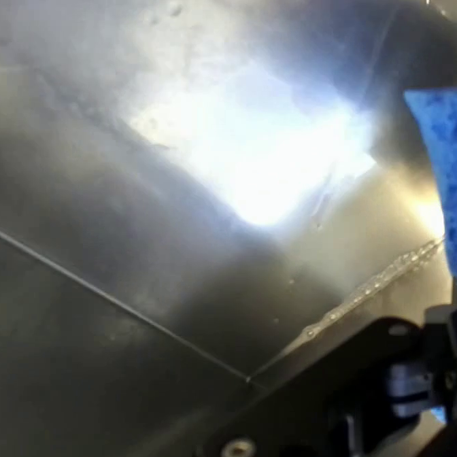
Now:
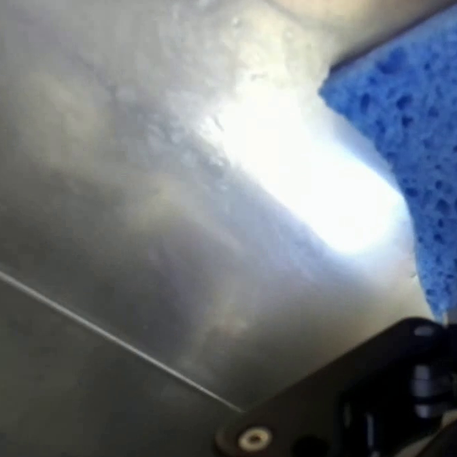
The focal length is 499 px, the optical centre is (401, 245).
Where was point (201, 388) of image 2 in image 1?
[151, 322]
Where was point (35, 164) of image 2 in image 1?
[24, 126]
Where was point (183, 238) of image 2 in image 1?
[144, 187]
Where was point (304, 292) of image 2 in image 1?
[240, 231]
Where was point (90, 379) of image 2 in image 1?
[50, 319]
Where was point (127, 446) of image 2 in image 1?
[78, 386]
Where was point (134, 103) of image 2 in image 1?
[112, 78]
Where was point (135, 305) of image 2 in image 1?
[98, 246]
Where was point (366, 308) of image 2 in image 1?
[289, 243]
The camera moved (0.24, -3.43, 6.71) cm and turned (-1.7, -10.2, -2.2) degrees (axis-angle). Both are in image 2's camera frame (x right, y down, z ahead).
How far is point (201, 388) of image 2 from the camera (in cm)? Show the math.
Same point in image 1: (151, 322)
Lens distortion: small
With the camera's turn undone = (151, 322) rotated by (1.7, 10.2, 2.2) degrees = (252, 295)
Shift in y = 295 - 388 = -93 px
Pixels from centre = 295 - 245 = 50 px
Depth = (focal length × move down - pixels from centre × move ahead) / shift = (499 × (-3.43) - 50 × 6.71) / (-93) = (-1711.57 - 335.5) / (-93) = -2047.07 / (-93) = 22.0 cm
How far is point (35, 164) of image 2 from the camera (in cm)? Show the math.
Same point in image 1: (24, 126)
Lens distortion: small
With the camera's turn undone = (24, 126) rotated by (1.7, 10.2, 2.2) degrees = (150, 112)
Shift in x = 150 - 35 = 115 px
Pixels from centre = 150 - 401 = -251 px
Depth = (focal length × move right - pixels from centre × move ahead) / shift = (499 × 0.24 - (-251) × 6.71) / 115 = (119.76 - (-1684.21)) / 115 = 1803.97 / 115 = 15.7 cm
